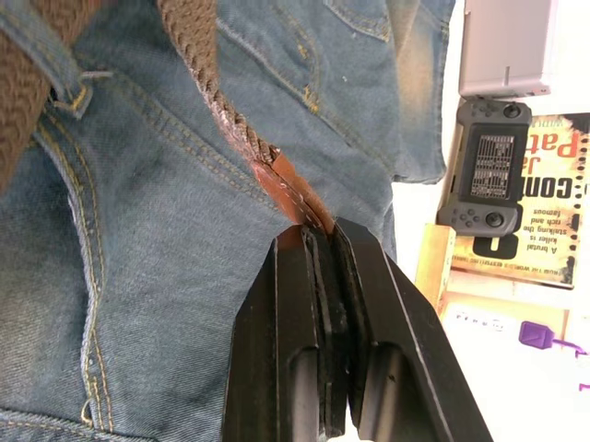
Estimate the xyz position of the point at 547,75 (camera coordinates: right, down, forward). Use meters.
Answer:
(0.366, -0.205, 0.528)

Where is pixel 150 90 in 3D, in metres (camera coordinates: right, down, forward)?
(-0.067, -0.058, 0.167)

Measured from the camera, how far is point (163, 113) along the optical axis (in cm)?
17.6

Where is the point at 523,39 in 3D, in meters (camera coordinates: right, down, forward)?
(0.335, -0.262, 0.535)

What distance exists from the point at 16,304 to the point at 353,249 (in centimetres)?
13.6

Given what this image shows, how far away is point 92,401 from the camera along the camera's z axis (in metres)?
0.161

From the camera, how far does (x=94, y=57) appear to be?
142mm

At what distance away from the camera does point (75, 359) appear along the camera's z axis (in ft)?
0.516

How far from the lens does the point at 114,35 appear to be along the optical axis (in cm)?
14.7

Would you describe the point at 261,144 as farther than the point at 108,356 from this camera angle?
No

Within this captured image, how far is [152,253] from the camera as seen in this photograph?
0.182 m

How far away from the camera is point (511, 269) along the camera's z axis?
0.536 metres

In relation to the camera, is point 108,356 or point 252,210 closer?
point 108,356

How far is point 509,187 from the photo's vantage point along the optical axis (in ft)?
1.788

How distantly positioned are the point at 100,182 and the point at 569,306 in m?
0.592

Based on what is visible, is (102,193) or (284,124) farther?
(284,124)

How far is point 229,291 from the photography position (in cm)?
21.5

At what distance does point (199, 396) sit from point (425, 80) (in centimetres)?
44.3

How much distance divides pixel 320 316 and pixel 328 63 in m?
0.257

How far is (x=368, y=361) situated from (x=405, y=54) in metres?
0.428

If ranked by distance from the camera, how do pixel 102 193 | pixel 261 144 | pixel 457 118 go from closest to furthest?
pixel 261 144, pixel 102 193, pixel 457 118

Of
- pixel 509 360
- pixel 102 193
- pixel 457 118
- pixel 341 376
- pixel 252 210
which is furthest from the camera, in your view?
pixel 457 118

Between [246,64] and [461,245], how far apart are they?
0.486 m
